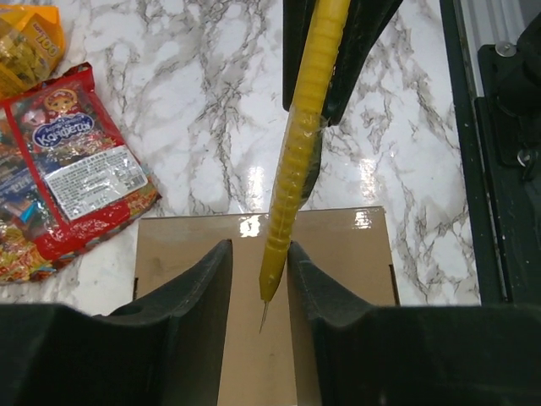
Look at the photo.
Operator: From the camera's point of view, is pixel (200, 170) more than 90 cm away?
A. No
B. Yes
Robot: A
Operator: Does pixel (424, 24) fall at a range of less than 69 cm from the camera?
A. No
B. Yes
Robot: B
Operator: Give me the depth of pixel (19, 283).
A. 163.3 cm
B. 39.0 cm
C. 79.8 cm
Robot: B
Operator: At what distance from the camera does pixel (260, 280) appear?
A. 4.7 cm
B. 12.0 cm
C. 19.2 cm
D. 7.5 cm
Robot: B
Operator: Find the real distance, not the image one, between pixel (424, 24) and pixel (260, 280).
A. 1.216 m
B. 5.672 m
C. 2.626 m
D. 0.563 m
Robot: D
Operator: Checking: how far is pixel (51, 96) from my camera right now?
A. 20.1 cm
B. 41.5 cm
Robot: B
